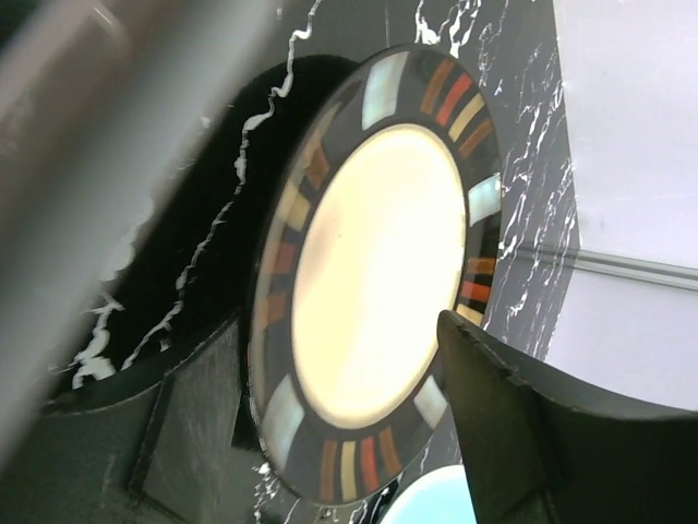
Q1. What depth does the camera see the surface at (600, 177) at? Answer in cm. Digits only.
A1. 56.2

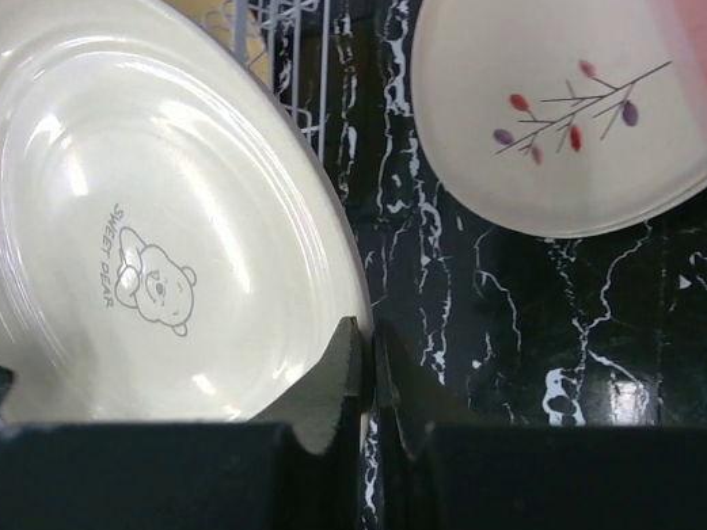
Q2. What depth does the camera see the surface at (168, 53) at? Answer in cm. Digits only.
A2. 14.0

